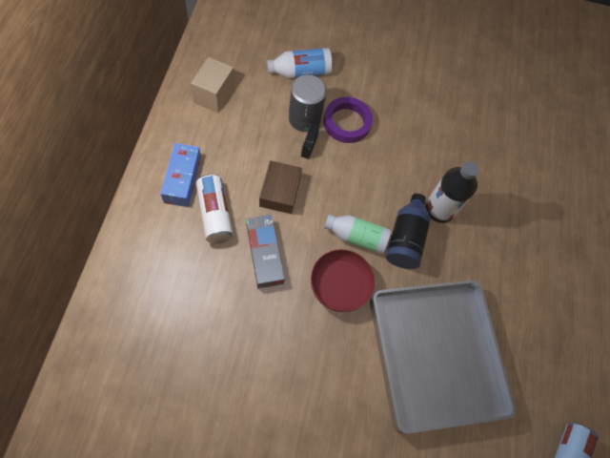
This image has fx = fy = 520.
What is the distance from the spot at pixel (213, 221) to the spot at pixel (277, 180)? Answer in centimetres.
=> 15.9 centimetres
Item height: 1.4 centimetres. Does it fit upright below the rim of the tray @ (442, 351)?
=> Yep
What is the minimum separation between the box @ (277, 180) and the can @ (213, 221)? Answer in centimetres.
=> 6.5 centimetres
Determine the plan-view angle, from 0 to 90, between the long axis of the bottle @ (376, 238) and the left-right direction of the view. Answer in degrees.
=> 19 degrees
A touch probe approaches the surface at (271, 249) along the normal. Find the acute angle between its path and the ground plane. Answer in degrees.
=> 90 degrees
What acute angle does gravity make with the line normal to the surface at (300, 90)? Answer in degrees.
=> 1 degree
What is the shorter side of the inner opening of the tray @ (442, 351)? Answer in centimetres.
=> 21.0 centimetres
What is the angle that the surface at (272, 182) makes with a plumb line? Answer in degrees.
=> 90 degrees
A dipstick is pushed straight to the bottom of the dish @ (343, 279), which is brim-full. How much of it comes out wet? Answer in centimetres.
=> 3.0 centimetres
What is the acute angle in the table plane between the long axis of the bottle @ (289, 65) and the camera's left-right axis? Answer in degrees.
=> 11 degrees
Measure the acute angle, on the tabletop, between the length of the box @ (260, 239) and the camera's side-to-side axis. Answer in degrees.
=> 78 degrees
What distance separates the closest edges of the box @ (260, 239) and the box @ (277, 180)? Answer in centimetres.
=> 2.5 centimetres
